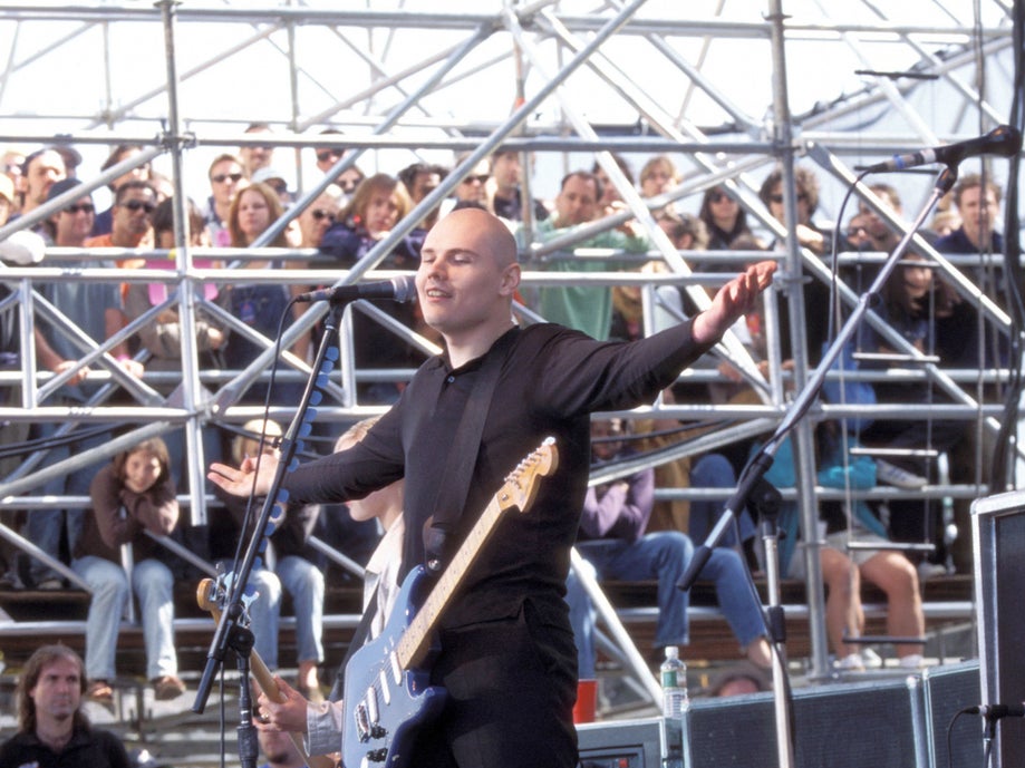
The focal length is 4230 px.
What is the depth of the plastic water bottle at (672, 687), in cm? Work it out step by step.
Edges: (671, 646), (676, 719)
Physical size parallel to the image plane ≈ 21.1 cm
Size in the image = √((676 − 671)² + (719 − 646)²) = 73 px
Depth = focal length × physical size / size in the image = 4230 × 21.1 / 73 = 1222.6 cm
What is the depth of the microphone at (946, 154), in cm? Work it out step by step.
Edges: (864, 173), (1017, 128)
Physical size parallel to the image plane ≈ 33.7 cm
Size in the image = √((1017 − 864)² + (173 − 128)²) = 159 px
Depth = focal length × physical size / size in the image = 4230 × 33.7 / 159 = 896.5 cm
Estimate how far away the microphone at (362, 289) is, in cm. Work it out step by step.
Edges: (297, 296), (417, 291)
Physical size parallel to the image plane ≈ 26.3 cm
Size in the image = √((417 − 297)² + (296 − 291)²) = 120 px
Depth = focal length × physical size / size in the image = 4230 × 26.3 / 120 = 927.1 cm
